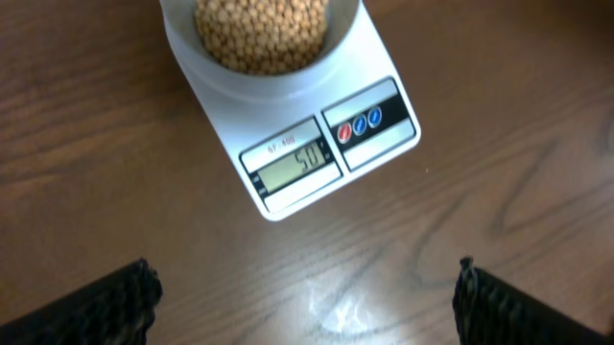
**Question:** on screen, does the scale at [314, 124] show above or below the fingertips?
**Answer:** above

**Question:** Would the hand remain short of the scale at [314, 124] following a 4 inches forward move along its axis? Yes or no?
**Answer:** yes

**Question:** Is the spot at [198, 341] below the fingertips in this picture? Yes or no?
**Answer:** yes

